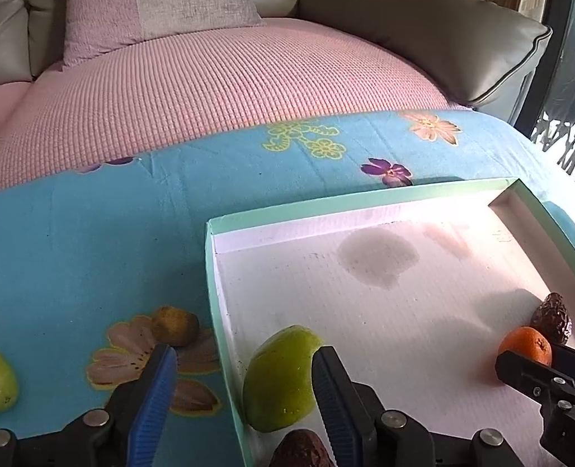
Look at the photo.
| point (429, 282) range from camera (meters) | 0.224 |
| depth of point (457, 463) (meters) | 0.063 |
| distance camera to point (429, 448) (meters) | 0.064 |
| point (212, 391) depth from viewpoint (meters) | 0.168 |
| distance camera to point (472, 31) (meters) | 0.468 |
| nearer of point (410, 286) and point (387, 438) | point (387, 438) |
